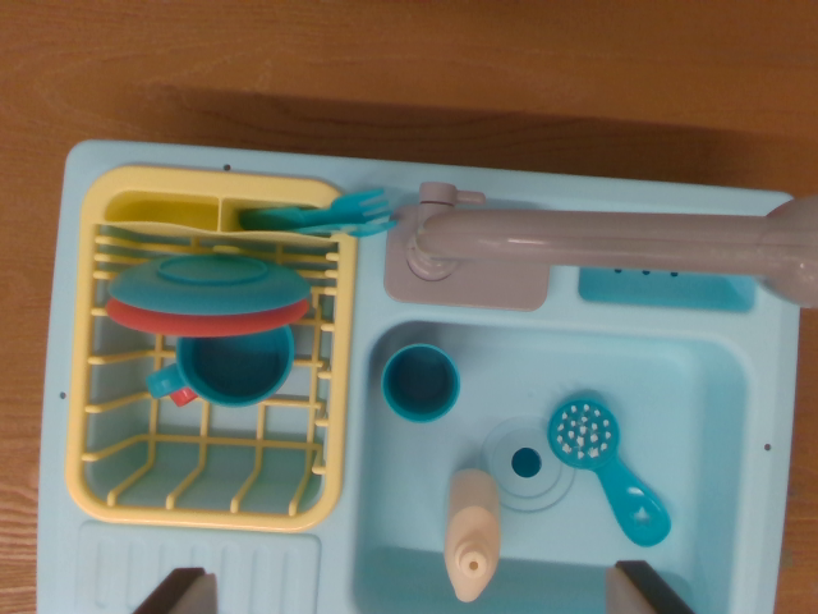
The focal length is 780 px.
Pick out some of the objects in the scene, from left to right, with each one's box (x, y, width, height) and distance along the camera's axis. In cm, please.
light blue toy sink: [38, 142, 761, 472], 46.9 cm
yellow dish rack: [65, 166, 292, 365], 46.9 cm
red plate: [106, 298, 203, 40], 36.1 cm
blue plate: [110, 255, 201, 61], 37.2 cm
blue cup: [147, 326, 148, 81], 43.6 cm
blue fork: [239, 189, 152, 43], 38.3 cm
blue cup: [381, 344, 79, 78], 46.2 cm
grey toy faucet: [406, 183, 412, 124], 22.0 cm
beige bottle: [444, 469, 57, 133], 38.2 cm
blue slotted spoon: [548, 400, 123, 146], 45.6 cm

